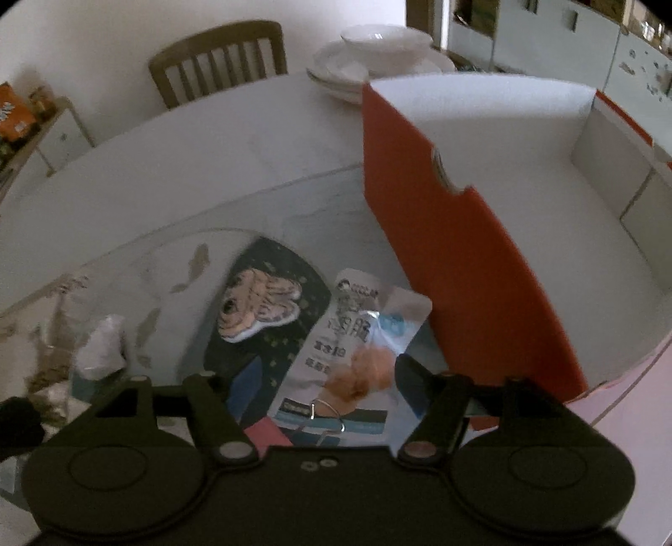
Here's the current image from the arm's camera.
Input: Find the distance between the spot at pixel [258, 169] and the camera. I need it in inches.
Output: Roughly 11.8in.
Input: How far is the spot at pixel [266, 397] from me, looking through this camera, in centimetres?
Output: Roughly 18.7cm.
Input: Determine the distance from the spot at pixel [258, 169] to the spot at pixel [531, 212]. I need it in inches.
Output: Roughly 10.7in.
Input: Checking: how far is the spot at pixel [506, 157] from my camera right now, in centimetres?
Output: Roughly 26.9cm.
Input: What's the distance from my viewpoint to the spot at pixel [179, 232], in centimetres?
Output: Roughly 26.8cm.
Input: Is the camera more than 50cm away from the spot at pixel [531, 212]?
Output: No.
